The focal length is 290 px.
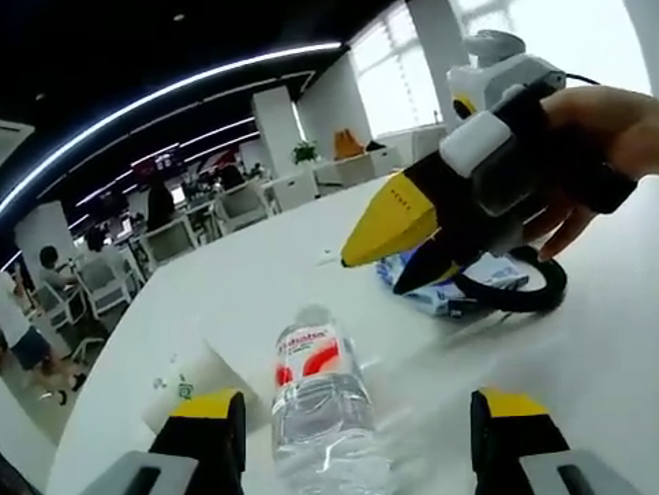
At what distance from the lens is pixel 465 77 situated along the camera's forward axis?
150 mm

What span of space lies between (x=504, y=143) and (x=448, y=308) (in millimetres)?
166

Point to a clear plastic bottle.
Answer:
[326,416]

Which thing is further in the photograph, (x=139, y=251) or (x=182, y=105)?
(x=182, y=105)

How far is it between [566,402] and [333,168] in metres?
3.314

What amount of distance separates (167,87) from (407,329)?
16.353ft

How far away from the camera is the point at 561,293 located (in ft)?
0.636

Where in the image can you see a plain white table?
(643, 366)

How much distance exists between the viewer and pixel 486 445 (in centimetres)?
6.4

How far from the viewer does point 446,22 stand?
2.436m

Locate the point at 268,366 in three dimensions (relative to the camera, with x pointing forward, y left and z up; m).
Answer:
(0.258, 0.062, -0.113)

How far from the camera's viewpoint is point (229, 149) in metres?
5.544

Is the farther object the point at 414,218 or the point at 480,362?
the point at 480,362

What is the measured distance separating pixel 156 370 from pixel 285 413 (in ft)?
0.905

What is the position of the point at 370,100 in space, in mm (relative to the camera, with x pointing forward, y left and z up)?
(4422, -627, 2509)

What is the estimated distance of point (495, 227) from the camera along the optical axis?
0.145 meters

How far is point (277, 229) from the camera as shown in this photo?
2.593ft

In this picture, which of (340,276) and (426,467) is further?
(340,276)

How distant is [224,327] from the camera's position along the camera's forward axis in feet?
1.172
